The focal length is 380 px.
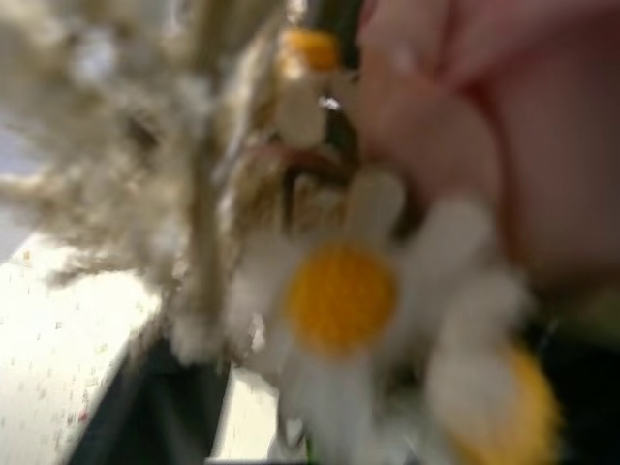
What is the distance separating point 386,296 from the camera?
5.3cm

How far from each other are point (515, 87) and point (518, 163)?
0.012 metres

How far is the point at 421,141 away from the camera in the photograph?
71 mm

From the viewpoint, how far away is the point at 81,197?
7.1 centimetres

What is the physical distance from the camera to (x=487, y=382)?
4.4 centimetres

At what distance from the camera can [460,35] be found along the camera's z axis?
0.204 ft

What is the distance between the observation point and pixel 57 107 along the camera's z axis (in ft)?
0.203

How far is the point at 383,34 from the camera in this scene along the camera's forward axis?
2.77 inches

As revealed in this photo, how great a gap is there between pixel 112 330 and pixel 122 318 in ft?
0.066

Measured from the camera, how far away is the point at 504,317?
4.9cm

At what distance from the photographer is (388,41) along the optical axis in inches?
2.75

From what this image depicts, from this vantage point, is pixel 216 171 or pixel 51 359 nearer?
pixel 216 171

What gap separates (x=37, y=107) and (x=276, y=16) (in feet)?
0.142

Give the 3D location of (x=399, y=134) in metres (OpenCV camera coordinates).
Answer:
(0.017, -0.019, 0.073)

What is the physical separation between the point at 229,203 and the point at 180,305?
0.070 feet

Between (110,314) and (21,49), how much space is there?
1.171ft

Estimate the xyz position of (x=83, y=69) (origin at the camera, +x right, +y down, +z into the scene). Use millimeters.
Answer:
(-34, -25, 58)

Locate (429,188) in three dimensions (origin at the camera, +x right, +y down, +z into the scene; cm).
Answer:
(1.9, -0.7, 6.1)

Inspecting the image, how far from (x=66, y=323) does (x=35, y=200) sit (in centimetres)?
31.8

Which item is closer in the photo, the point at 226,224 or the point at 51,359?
the point at 226,224
